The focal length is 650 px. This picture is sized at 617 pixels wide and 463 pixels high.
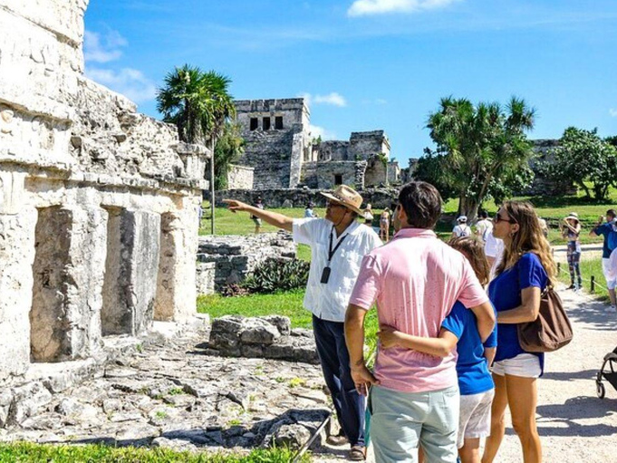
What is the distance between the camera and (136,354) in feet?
25.3

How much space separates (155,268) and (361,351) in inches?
225

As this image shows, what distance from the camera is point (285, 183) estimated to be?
45.4 metres

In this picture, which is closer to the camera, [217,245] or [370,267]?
[370,267]

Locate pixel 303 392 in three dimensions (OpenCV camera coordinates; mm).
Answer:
(-45, 1593, 6450)

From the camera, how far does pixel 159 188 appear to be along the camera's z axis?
8.86 meters

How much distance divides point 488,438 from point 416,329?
162 centimetres

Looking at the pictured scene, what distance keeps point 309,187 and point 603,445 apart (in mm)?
39088

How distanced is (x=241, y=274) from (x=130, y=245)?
27.5 ft

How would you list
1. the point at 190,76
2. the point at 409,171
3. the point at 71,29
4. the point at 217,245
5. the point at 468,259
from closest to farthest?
the point at 468,259
the point at 71,29
the point at 217,245
the point at 190,76
the point at 409,171

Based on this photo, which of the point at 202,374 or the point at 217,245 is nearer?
the point at 202,374

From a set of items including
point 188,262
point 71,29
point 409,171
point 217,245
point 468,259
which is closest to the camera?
point 468,259

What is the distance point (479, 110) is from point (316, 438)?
25363 millimetres

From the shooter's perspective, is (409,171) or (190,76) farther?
(409,171)

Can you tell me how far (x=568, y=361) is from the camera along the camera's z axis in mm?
8184

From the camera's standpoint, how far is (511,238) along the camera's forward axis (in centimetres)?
431

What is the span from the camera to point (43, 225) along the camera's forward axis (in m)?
6.59

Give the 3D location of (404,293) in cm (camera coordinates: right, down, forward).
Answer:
(46, 30, 317)

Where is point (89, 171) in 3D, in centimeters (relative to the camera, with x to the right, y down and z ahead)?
(-242, -66, 718)

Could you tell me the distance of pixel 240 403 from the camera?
6.02 meters

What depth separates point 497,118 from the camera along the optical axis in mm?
28851

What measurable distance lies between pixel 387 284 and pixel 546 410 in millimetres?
3829

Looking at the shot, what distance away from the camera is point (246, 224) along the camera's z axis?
28801 millimetres
